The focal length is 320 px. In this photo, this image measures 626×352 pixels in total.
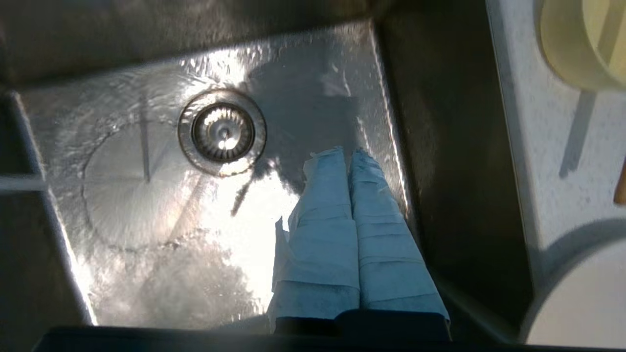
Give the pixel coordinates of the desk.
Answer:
(542, 146)

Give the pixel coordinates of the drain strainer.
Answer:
(223, 132)

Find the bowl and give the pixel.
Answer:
[577, 43]

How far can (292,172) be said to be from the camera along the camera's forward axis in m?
0.466

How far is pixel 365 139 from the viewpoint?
0.476 m

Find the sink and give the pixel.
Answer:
(146, 273)
